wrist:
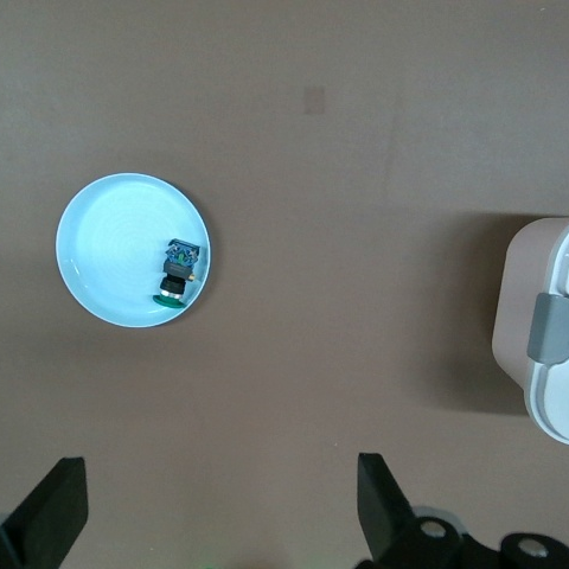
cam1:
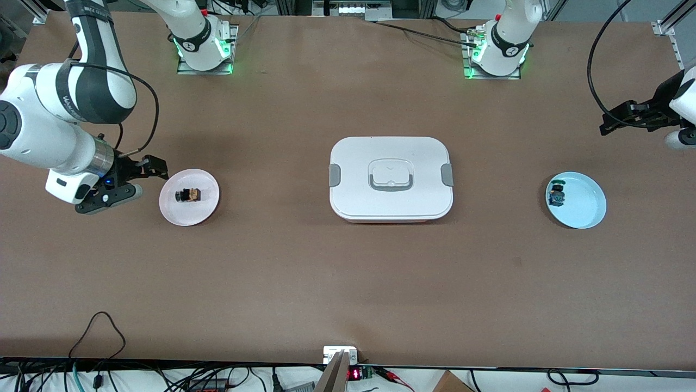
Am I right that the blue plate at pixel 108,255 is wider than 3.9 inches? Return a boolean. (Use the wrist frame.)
True
